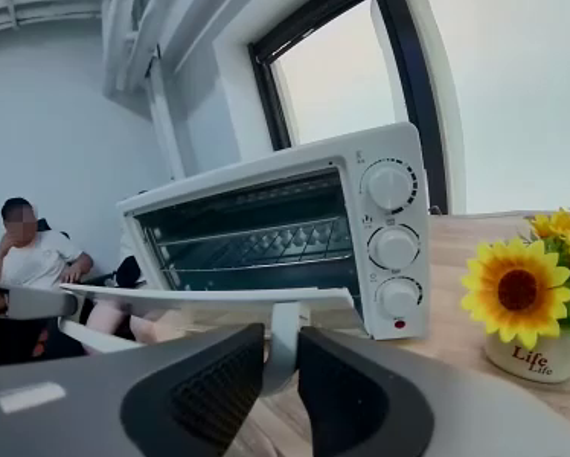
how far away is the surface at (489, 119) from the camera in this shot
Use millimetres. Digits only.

626

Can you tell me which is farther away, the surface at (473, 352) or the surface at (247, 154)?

surface at (247, 154)

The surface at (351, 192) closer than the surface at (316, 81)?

Yep.

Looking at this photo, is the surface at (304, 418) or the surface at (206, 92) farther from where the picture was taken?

surface at (206, 92)

